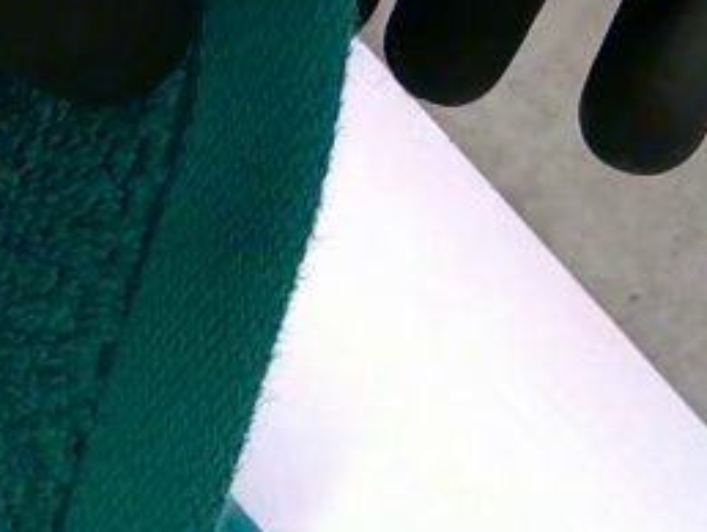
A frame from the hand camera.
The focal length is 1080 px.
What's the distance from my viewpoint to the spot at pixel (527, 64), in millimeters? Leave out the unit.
637
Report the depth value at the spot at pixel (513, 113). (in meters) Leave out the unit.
0.648
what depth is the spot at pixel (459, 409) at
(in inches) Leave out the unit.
18.4
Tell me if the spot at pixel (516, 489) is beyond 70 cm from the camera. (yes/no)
no
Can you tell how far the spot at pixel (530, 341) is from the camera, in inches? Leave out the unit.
22.0
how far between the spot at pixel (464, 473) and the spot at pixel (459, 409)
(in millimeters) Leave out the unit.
36
